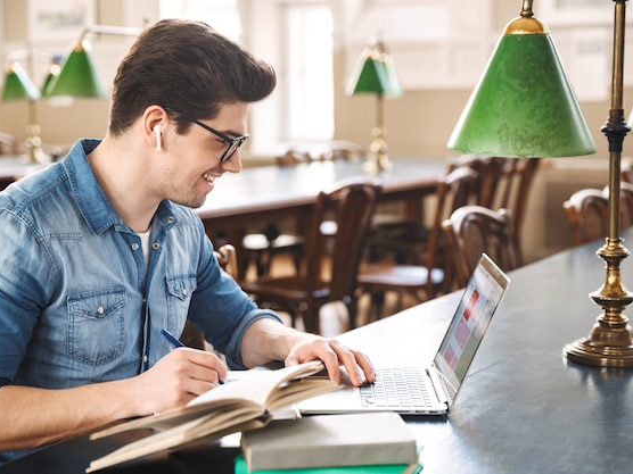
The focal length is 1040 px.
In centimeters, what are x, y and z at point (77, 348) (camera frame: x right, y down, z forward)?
(-37, 17, 162)

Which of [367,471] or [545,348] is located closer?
[367,471]

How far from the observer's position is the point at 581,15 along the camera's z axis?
6.83 m

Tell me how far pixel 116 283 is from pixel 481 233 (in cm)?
148

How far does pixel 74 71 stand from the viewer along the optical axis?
530 centimetres

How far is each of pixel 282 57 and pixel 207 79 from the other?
691 cm

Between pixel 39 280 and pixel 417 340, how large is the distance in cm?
78

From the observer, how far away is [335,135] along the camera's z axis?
8.11m

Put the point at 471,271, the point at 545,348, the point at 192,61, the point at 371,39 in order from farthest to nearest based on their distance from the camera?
the point at 371,39 > the point at 471,271 > the point at 545,348 > the point at 192,61

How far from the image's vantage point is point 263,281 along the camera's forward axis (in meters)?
4.33

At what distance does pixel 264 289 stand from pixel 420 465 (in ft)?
9.70

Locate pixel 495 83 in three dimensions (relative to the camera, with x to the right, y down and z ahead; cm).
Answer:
(28, -24, 165)

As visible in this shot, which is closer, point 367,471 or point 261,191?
point 367,471

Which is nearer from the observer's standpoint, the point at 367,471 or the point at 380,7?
the point at 367,471

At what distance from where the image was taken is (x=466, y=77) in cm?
736

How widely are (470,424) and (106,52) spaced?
7.87 meters

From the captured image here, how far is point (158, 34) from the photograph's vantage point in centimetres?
162

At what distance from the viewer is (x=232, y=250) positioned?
2.25m

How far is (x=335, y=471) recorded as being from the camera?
1.22 meters

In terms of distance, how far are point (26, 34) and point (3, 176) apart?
156 inches

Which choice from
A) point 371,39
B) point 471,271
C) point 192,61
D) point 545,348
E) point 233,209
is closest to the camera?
point 192,61

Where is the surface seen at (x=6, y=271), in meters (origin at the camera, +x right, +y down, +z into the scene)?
(-0.45, 0.05, 1.51)

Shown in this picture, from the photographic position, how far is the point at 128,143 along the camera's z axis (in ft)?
5.53
